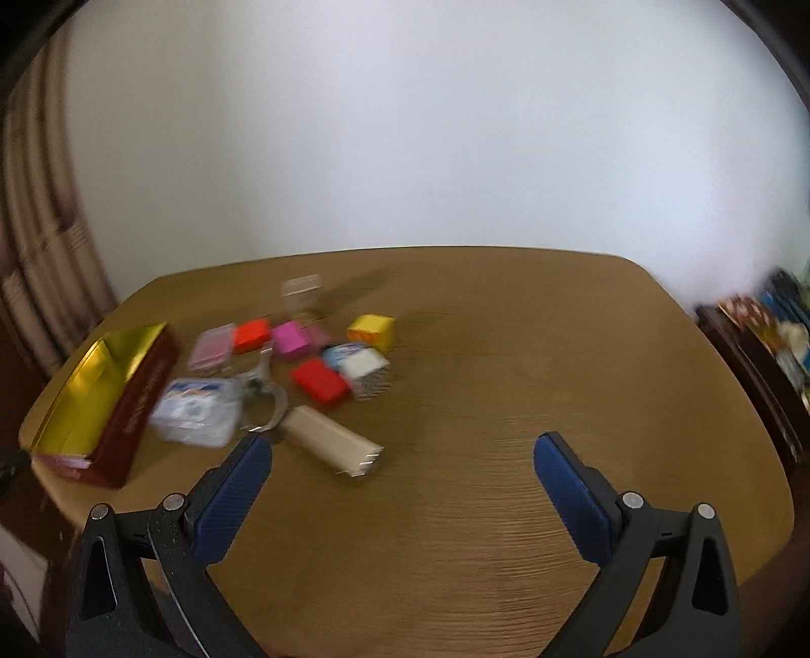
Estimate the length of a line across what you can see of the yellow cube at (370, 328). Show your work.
Physical span ≈ 4.3 cm
Edges: (353, 322), (393, 337)
Apparent span = √((393 − 353)² + (337 − 322)²) = 43 px
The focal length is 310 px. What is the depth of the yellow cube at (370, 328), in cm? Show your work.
Distance = focal length × physical span ÷ apparent span = 310 × 4.3 ÷ 43 = 31.0 cm
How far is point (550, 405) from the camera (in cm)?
24.0
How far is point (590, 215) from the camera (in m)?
0.448
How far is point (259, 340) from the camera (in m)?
0.332
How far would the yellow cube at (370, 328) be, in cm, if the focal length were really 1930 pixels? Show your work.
Distance = focal length × physical span ÷ apparent span = 1930 × 4.3 ÷ 43 = 193.0 cm
